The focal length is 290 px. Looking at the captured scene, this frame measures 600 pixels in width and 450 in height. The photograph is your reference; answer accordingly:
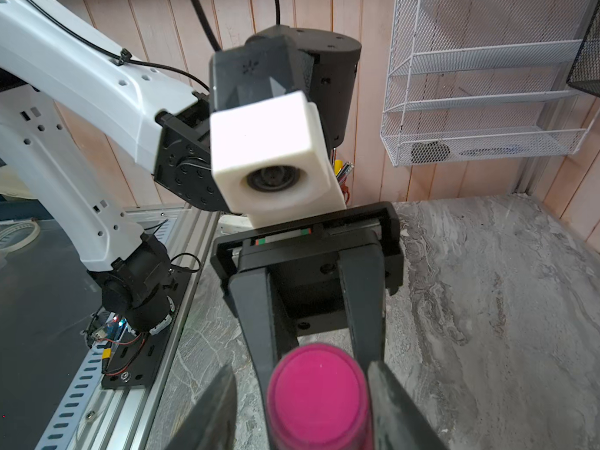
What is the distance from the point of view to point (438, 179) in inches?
27.75

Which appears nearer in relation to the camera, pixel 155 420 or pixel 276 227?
pixel 276 227

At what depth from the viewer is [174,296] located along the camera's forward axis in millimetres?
506

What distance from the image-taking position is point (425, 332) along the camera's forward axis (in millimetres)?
431

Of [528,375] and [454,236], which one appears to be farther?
[454,236]

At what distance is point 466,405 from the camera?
1.170 ft

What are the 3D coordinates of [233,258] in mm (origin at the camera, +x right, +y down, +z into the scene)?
(-37, 17, 166)

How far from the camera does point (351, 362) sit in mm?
92

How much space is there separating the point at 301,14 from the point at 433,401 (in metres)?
0.605

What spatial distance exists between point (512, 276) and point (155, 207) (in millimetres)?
777

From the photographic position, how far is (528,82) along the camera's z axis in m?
0.550

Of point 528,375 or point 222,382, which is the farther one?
point 528,375

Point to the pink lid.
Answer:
(317, 390)

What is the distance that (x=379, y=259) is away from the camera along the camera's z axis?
138 millimetres

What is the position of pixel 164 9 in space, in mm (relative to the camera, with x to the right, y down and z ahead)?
(-243, -360, 514)

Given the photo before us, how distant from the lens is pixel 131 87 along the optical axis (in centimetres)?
22.0

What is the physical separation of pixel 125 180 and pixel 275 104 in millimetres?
758

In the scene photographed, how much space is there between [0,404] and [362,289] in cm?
55.1
